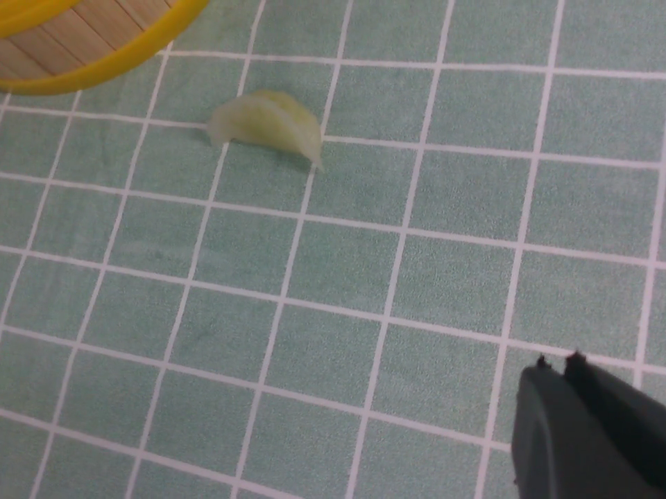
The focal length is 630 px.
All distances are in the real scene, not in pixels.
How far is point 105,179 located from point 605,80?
245 millimetres

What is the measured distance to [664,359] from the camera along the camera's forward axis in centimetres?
23.9

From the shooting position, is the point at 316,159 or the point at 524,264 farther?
the point at 316,159

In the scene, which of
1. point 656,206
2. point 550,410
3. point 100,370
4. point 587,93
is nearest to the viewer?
point 550,410

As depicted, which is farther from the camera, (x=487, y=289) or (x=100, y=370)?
(x=100, y=370)

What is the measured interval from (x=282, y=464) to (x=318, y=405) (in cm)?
2.9

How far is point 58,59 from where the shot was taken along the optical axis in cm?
32.2

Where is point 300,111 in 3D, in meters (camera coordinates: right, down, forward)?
(-0.015, -0.065, 0.294)

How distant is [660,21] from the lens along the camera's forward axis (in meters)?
0.277

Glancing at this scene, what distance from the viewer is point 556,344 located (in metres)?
0.250

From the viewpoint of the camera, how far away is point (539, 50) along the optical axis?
288mm

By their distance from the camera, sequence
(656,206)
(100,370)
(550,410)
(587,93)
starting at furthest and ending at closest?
(100,370)
(587,93)
(656,206)
(550,410)

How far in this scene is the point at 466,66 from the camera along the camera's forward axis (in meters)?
0.295

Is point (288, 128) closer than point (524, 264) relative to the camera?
No

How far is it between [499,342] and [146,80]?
0.229m

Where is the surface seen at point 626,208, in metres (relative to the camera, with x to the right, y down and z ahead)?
(0.118, -0.016, 0.258)

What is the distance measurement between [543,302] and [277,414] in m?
0.120

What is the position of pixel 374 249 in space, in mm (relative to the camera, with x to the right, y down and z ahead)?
(18, 0, 281)

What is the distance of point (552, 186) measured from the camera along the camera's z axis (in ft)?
0.881

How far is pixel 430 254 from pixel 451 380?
54mm

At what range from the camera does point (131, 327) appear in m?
0.301

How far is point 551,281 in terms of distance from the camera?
25.7 centimetres
